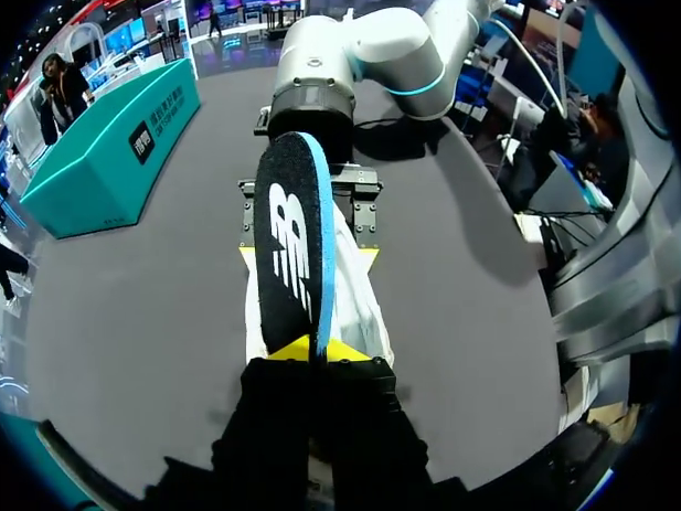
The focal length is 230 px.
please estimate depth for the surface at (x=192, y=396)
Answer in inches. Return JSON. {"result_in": 6.5}
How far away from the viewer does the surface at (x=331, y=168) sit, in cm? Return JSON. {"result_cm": 19.8}
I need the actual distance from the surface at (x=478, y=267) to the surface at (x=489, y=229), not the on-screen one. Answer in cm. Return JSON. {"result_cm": 8.0}
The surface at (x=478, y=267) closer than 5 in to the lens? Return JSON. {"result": false}
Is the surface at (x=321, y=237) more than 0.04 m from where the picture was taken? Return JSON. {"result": true}
